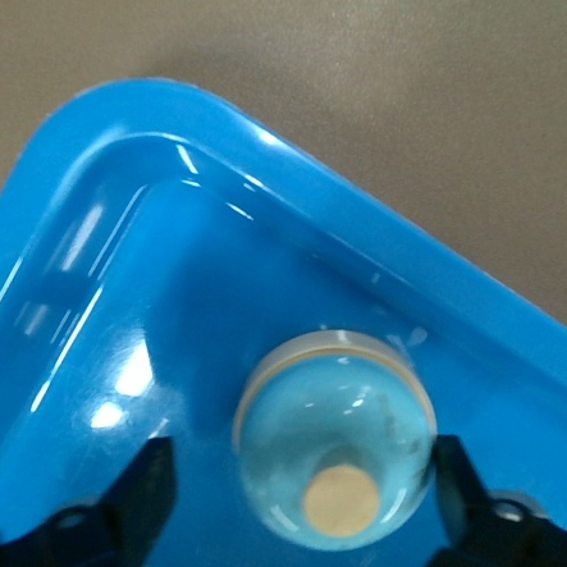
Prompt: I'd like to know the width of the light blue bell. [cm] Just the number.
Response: 6.0

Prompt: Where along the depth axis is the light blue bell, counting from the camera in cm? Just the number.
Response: 13.2

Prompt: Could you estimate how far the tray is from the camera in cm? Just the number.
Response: 14.4

